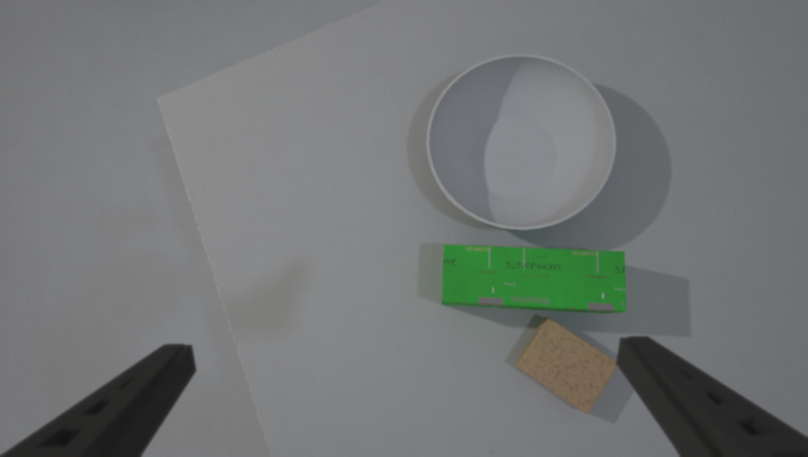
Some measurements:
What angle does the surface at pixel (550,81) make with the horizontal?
roughly 57°
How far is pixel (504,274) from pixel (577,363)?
roughly 0.096 meters
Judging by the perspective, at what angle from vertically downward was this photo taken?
roughly 13°
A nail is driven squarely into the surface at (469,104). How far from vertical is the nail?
roughly 41°
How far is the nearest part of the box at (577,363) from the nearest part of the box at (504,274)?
roughly 0.006 meters
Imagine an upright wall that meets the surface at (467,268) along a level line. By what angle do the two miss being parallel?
roughly 90°
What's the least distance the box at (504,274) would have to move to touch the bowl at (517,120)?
roughly 0.015 meters
